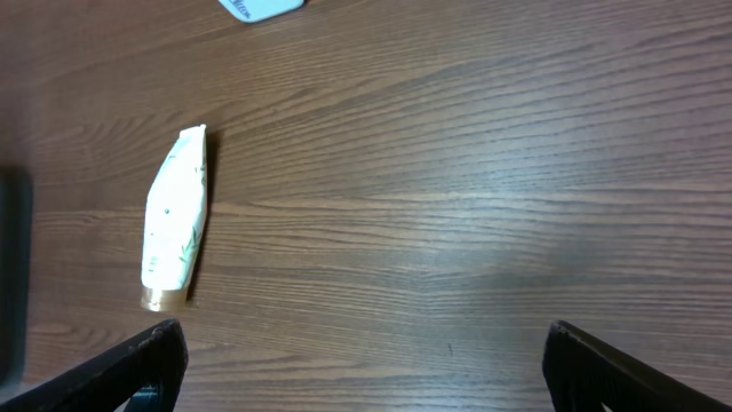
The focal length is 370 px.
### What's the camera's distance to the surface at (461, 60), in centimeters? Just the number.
34.7

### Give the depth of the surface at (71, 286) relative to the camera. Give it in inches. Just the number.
20.7

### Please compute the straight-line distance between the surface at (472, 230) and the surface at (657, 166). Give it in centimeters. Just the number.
14.9

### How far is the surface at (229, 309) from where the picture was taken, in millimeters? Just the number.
425

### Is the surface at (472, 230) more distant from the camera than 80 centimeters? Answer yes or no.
no

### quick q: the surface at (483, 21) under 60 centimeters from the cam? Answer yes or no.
yes

